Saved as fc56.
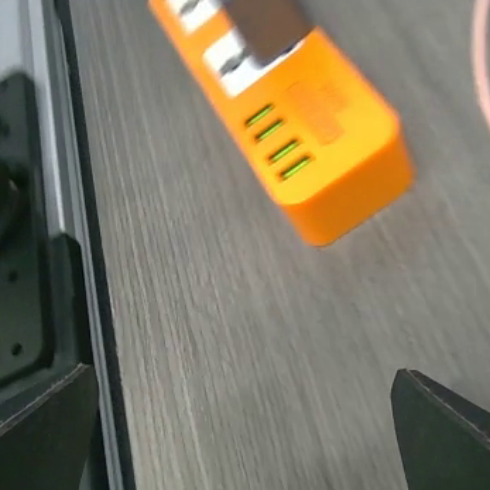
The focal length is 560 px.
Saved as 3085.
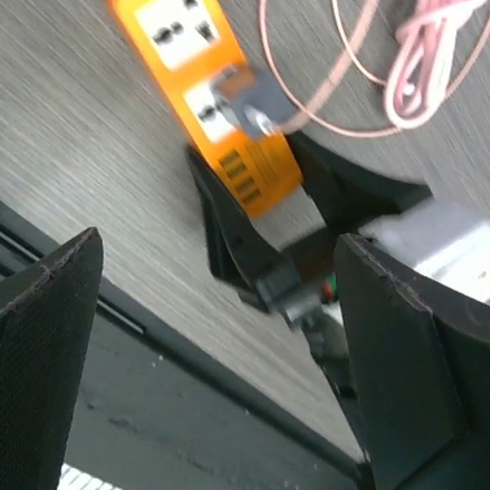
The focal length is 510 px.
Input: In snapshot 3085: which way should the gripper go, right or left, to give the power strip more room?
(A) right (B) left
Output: (A) right
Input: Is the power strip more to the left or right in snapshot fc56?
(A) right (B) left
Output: (A) right
